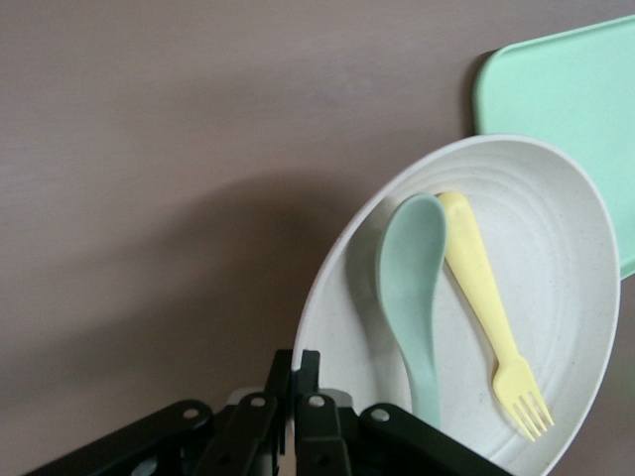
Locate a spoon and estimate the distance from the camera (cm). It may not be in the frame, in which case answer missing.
416,288, 16.5 centimetres
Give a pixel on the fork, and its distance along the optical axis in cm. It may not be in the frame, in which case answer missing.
486,298, 18.6 centimetres
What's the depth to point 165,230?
Depth: 23.4 centimetres.
